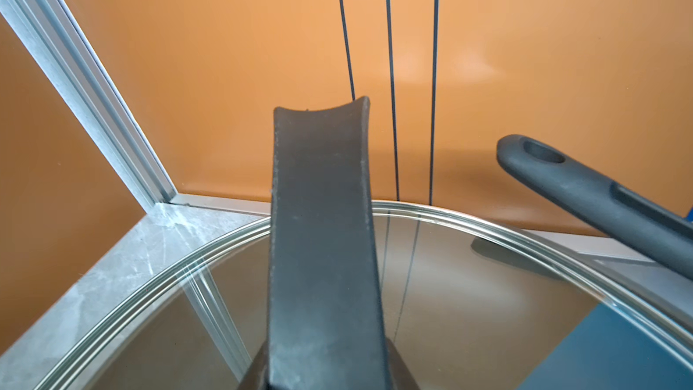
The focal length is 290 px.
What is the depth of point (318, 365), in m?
0.072
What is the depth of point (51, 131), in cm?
35.7
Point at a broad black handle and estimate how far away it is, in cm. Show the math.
Position in the image: (564, 180)
Endpoints: (621, 241), (643, 198)
Span in the image = √((643 − 621)² + (241 − 198)²) = 48 px
Actual span ≈ 2.4 cm
Depth = focal length × actual span ÷ span in the image = 290 × 2.4 ÷ 48 = 14.5 cm
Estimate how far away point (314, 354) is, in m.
0.073
